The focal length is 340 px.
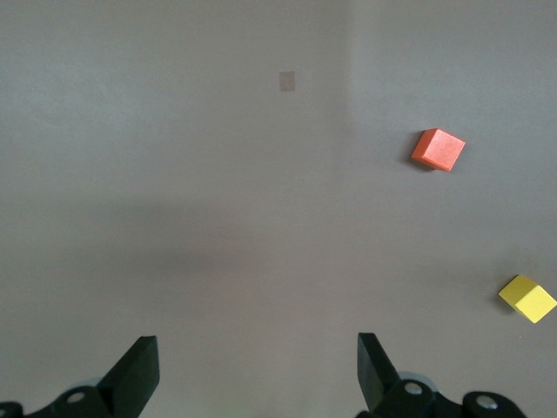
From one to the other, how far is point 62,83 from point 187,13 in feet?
0.764

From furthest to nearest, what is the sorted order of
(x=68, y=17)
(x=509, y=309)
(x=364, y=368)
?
(x=509, y=309), (x=68, y=17), (x=364, y=368)

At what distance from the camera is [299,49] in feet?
1.720

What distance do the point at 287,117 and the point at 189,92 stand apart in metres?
0.163

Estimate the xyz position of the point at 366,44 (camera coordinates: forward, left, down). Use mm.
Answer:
(521, -133, -261)

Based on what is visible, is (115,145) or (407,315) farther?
(407,315)

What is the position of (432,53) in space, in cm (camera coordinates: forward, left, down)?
(52.1, -23.6, -24.8)

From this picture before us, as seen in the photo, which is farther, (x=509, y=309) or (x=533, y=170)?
(x=509, y=309)

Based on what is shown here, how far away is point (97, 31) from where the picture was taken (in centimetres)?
52.6

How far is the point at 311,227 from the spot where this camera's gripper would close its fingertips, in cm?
41.8

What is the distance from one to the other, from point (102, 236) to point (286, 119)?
377 mm

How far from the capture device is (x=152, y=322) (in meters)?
0.615

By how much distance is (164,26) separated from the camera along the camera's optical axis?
522 mm

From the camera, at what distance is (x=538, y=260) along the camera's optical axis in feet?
1.893

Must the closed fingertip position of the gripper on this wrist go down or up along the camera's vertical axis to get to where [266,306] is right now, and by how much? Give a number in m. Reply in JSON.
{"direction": "down", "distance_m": 0.105}

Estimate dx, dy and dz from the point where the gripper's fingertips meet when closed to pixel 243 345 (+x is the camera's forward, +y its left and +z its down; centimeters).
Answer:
(45.5, 6.0, 18.1)

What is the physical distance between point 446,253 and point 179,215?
463 mm

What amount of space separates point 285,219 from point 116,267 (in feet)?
1.031

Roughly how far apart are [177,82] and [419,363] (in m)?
0.648

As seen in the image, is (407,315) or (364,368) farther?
(407,315)

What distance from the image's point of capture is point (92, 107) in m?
0.547

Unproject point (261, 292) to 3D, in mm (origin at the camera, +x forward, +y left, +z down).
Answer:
(599, 35, 141)

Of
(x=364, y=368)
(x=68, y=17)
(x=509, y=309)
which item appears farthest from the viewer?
(x=509, y=309)

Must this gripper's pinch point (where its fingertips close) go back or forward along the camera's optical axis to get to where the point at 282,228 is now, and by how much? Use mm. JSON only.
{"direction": "forward", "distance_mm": 413}

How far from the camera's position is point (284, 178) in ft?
1.842

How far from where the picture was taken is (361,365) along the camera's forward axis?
0.491 ft

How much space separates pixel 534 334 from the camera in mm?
602
